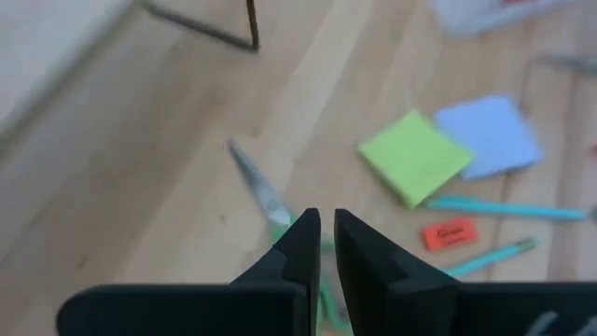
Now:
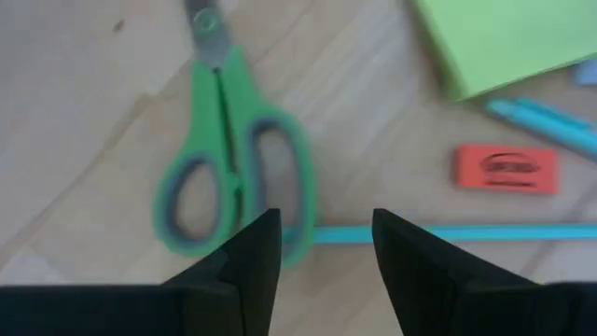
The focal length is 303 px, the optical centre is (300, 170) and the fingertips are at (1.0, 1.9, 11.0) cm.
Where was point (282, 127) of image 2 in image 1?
[330, 248]
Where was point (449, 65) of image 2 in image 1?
[400, 191]
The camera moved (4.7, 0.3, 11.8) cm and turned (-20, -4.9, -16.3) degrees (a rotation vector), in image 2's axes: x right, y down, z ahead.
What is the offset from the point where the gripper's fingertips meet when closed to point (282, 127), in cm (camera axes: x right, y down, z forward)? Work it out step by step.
Match in image 1: (330, 248)
Lens distortion: small
Corrected for the turn = (330, 248) rotated by (20, 4.9, 16.3) degrees = (347, 151)
Shift in x = 347 - 282 = 65 px
Pixels from centre = 347 - 300 = 47 px
Depth = (focal length · move right - pixels from centre · move ahead) / shift = (303 · 4.7 - 47 · 11.8) / 65 = (1424.1 - 554.6) / 65 = 869.5 / 65 = 13.4 cm
Right of the camera = (x - centre x) · depth / focal length = (282 - 300) · 13.4 / 303 = -0.8 cm
Down from the camera = (y - centre y) · depth / focal length = (127 - 170) · 13.4 / 303 = -1.9 cm
From the fingertips = (right, down, depth) - fingertips = (-0.8, -1.9, 13.4) - (1.0, 1.9, 11.0) = (-1.8, -3.8, 2.4) cm
Between the fingers? no
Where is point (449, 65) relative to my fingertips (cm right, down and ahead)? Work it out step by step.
Match in image 1: (400, 191)
Lens distortion: small
Corrected for the turn = (400, 191) rotated by (20, 4.9, 16.3) degrees = (437, 117)
Shift in y = 117 - 65 = 52 px
Pixels from centre = 117 - 170 = -53 px
Depth = (focal length · move down - pixels from centre · move ahead) / shift = (303 · 0.3 - (-53) · 11.8) / 52 = (90.9 - (-625.4)) / 52 = 716.3 / 52 = 13.8 cm
Right of the camera = (x - centre x) · depth / focal length = (449 - 300) · 13.8 / 303 = 6.8 cm
Down from the camera = (y - centre y) · depth / focal length = (65 - 170) · 13.8 / 303 = -4.8 cm
From the fingertips = (right, down, depth) - fingertips = (6.8, -4.8, 13.8) - (1.0, 1.9, 11.0) = (5.8, -6.7, 2.8) cm
Between the fingers? no
